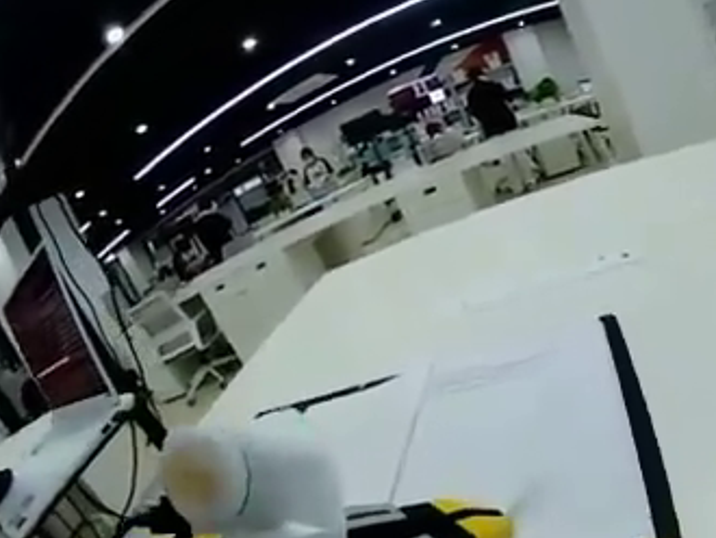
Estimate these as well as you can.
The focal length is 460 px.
depth order pixel column 682, row 135 vs pixel column 580, row 474 - farther - pixel column 682, row 135
closer to viewer pixel column 656, row 205 vs pixel column 467, row 189 - pixel column 656, row 205
pixel column 500, row 239 / pixel column 467, row 189 distance - 161 centimeters
point-to-point distance pixel column 682, row 135–pixel column 320, row 257 - 253 centimeters
closer one (pixel column 608, row 172, pixel column 320, row 257) - pixel column 608, row 172
